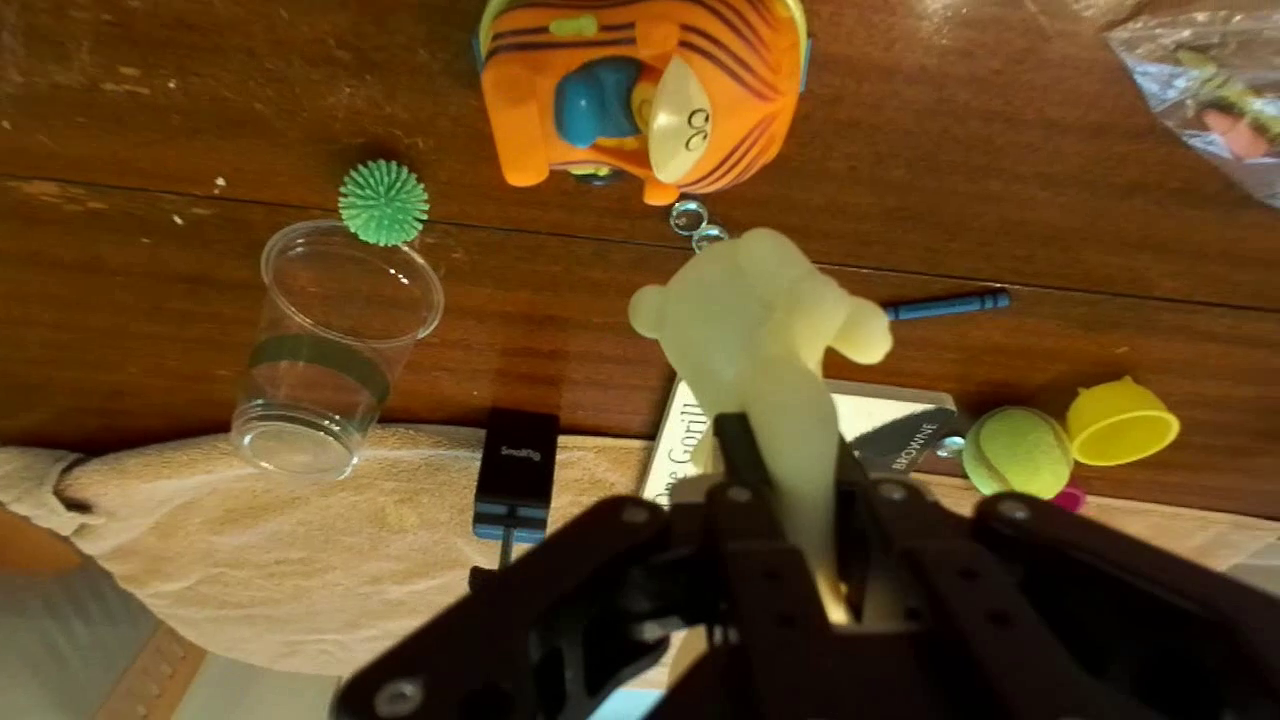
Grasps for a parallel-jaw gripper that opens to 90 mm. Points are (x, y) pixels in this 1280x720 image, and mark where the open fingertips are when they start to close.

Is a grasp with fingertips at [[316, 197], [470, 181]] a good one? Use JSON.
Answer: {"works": true}

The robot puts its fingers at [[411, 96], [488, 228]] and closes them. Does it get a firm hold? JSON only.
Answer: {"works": false, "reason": "misses"}

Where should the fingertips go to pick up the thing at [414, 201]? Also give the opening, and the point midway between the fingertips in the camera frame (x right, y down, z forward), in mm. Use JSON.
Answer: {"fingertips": [[343, 117], [432, 242]], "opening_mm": 73, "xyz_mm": [-118, -84, 342]}

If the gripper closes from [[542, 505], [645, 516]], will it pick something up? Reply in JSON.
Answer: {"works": false, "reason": "finger_hits_object"}

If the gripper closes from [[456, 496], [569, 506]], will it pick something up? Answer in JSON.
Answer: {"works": true}

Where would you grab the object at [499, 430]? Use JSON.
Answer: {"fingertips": [[460, 493], [564, 506]]}

